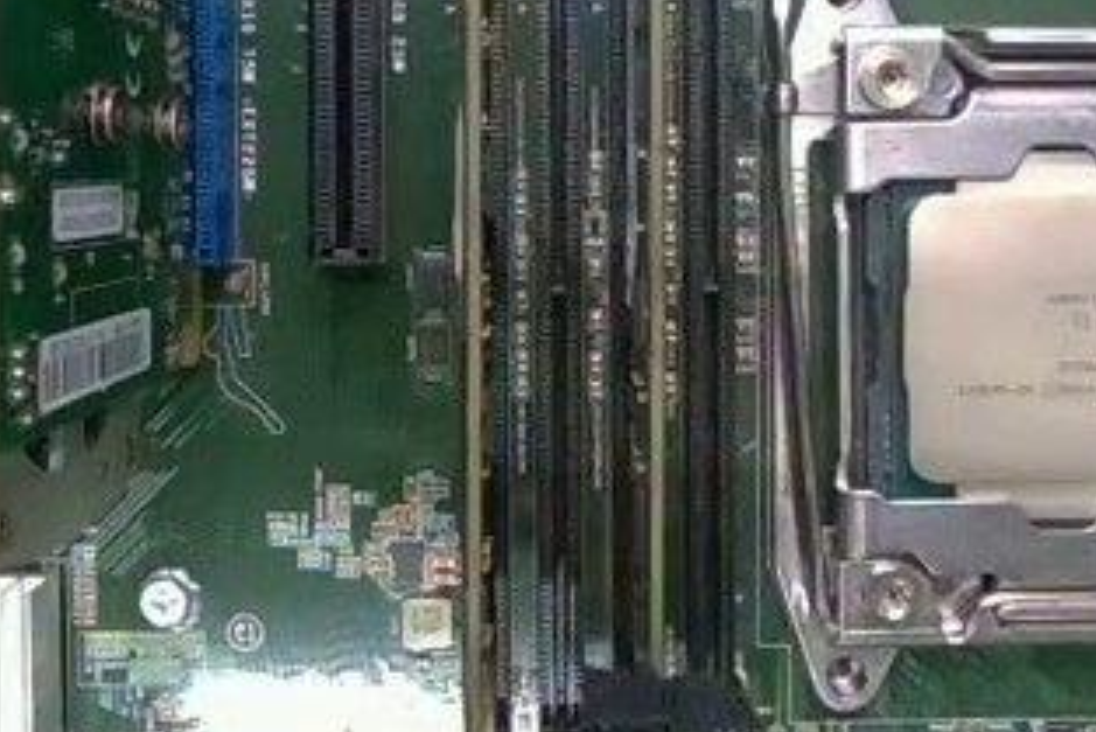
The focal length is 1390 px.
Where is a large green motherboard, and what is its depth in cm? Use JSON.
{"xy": [432, 96], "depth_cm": 19.0}
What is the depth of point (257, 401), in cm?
19.0
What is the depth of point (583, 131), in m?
0.188
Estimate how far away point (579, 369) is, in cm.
18.8
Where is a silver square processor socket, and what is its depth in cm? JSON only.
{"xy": [1062, 285], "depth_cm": 18.4}
